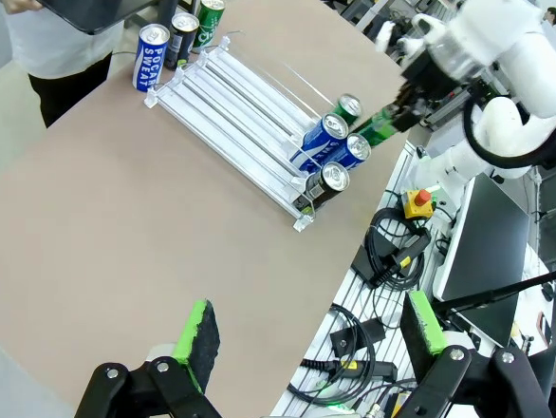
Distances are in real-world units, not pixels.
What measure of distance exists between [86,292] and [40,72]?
63.8cm

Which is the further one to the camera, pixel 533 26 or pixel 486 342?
pixel 486 342

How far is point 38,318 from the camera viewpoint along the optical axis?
401 millimetres

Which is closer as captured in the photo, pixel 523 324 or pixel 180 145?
pixel 180 145

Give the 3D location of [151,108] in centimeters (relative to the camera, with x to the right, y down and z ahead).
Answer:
(-23.4, -18.4, 58.8)

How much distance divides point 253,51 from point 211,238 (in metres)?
0.458

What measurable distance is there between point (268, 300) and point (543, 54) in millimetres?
567

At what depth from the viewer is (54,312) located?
16.36 inches

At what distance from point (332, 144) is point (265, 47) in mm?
358

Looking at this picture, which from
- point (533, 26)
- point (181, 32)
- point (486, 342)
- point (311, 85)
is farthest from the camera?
point (486, 342)

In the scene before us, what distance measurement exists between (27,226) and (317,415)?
65.3 cm

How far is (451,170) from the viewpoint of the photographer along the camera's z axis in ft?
2.944

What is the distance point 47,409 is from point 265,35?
5.036 feet

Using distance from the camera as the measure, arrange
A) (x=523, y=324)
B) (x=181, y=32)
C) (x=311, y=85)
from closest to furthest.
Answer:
(x=181, y=32)
(x=311, y=85)
(x=523, y=324)

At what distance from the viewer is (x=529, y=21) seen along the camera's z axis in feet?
0.971

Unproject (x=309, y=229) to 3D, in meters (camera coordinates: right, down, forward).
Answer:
(0.060, 0.039, 0.647)

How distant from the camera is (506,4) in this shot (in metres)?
0.293

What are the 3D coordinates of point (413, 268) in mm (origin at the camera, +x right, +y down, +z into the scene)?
(379, 167, 905)

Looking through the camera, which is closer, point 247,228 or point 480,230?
point 247,228

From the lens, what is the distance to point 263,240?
23.53 inches

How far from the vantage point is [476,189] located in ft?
3.475

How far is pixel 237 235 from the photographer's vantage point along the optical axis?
58.1cm

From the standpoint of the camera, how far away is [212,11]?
22.68 inches
